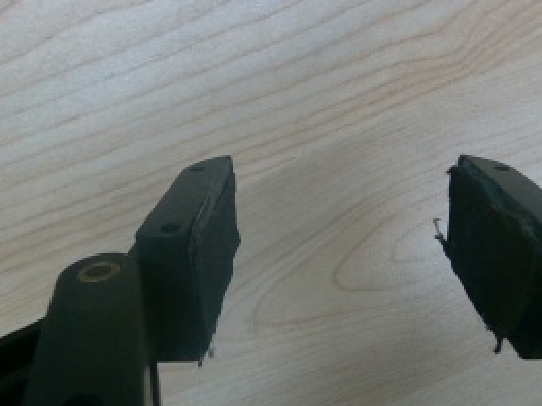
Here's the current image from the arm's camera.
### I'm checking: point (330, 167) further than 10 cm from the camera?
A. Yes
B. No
A

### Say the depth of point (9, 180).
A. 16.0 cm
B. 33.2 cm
A

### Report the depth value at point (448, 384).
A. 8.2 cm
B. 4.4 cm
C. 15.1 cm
C

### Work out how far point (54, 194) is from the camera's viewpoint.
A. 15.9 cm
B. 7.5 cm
A

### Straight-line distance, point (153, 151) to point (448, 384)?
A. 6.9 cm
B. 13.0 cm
B

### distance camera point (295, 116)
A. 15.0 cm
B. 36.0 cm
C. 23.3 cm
A

